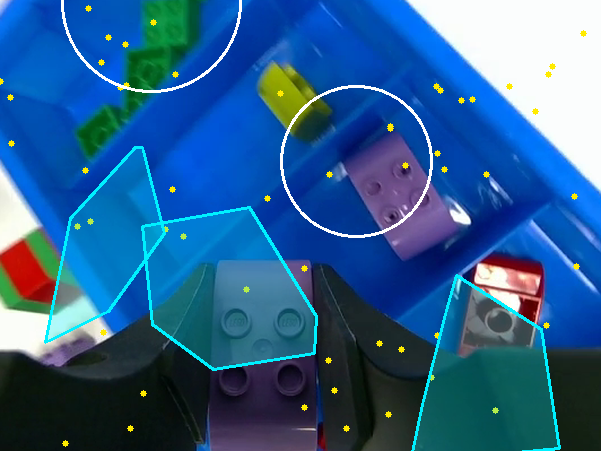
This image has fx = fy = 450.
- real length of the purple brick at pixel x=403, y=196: 0.057 m.
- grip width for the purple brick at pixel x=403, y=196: 0.031 m.
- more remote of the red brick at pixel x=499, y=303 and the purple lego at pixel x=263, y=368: The red brick.
